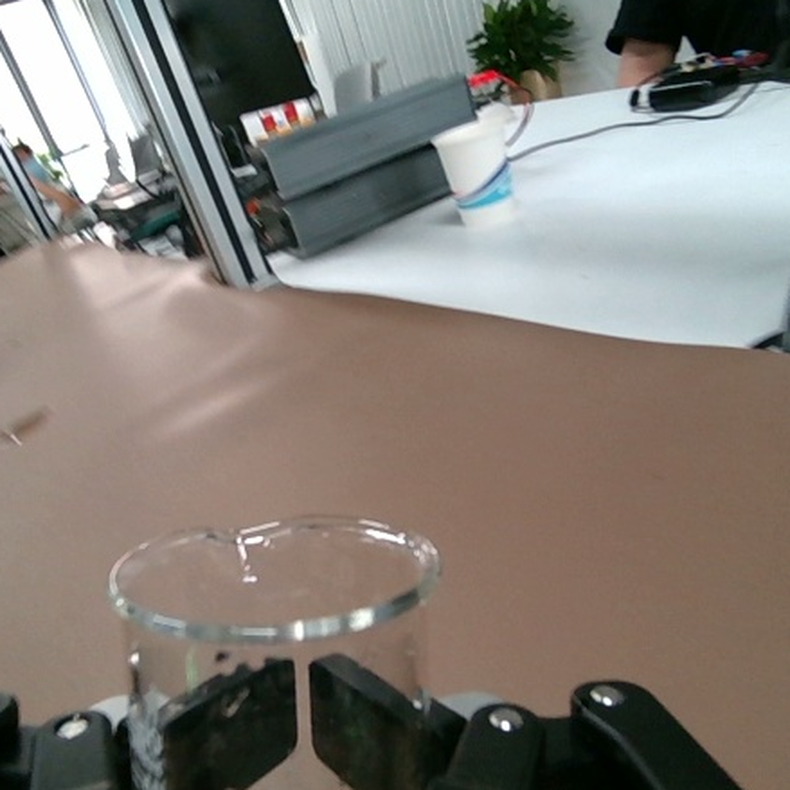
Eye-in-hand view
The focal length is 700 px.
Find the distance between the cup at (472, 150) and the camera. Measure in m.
It's 0.626 metres away.
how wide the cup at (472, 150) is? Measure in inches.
Looks like 2.3 inches.
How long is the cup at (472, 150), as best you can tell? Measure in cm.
Looks like 9.1 centimetres.
